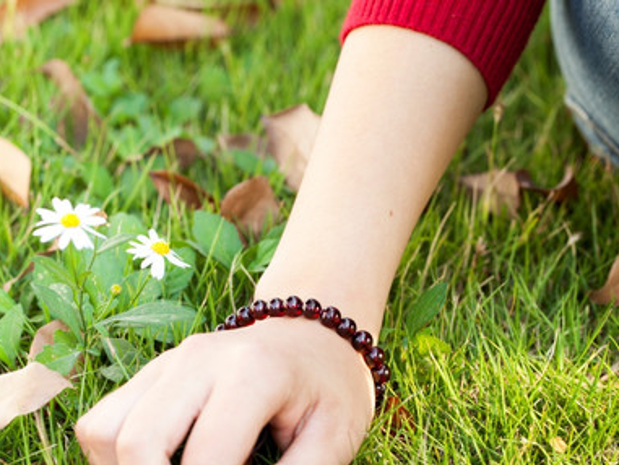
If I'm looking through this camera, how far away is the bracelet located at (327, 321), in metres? 0.581 metres
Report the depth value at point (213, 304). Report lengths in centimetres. 65.7 centimetres
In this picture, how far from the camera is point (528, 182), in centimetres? 74.9 centimetres
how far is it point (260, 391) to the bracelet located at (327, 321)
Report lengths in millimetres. 64 millimetres
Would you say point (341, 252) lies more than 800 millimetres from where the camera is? no
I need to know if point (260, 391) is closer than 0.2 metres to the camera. no
